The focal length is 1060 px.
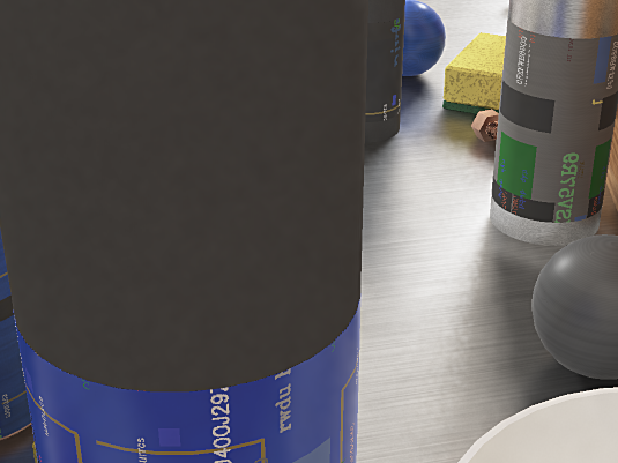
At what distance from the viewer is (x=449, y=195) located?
66.1 centimetres

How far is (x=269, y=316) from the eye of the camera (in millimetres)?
235

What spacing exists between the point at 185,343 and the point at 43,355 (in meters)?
0.039

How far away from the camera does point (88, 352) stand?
23.7 cm

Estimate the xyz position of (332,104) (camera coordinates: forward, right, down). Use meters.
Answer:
(0.223, 0.005, -0.027)

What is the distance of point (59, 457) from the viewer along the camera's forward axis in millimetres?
262

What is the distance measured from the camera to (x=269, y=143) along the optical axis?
0.705ft

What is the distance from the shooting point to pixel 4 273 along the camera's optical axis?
425 mm

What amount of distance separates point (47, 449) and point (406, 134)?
1.673ft

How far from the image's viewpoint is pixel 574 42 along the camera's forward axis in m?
0.548

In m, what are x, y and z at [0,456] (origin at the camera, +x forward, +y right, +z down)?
(0.451, -0.129, 0.095)

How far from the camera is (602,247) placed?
472 millimetres

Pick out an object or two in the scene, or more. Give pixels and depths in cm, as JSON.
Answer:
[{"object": "ball", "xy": [605, 306], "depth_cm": 45.7}]
